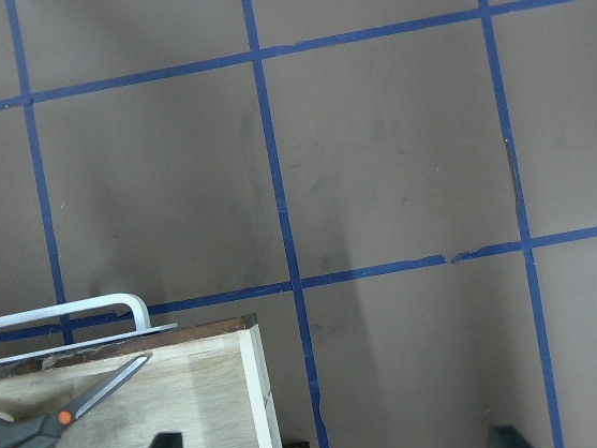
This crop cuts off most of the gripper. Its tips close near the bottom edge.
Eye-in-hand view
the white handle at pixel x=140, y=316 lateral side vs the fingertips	left
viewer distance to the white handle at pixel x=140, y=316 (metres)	0.369
